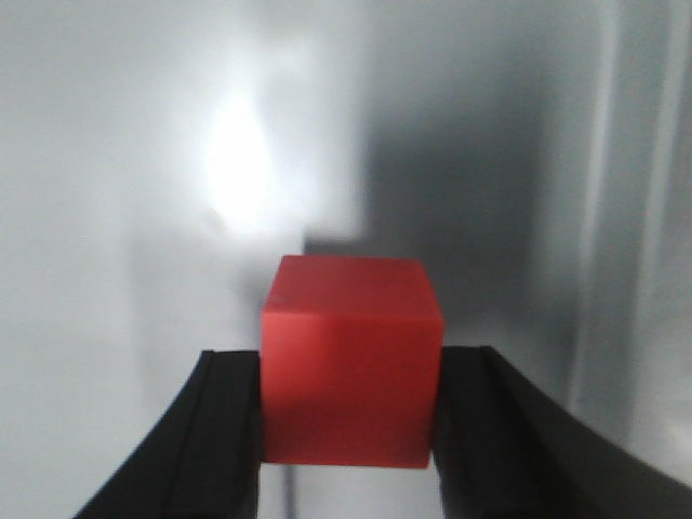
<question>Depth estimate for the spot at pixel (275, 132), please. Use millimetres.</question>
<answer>about 146 millimetres</answer>
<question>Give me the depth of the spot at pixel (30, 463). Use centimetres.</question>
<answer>about 17.9 centimetres</answer>
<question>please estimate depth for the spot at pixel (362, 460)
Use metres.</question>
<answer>about 0.106 metres</answer>
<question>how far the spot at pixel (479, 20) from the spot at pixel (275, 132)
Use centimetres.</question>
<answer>about 6.0 centimetres</answer>
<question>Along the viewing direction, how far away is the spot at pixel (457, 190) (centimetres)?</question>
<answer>about 14.8 centimetres</answer>
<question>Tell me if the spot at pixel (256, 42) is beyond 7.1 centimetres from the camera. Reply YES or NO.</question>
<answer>YES</answer>
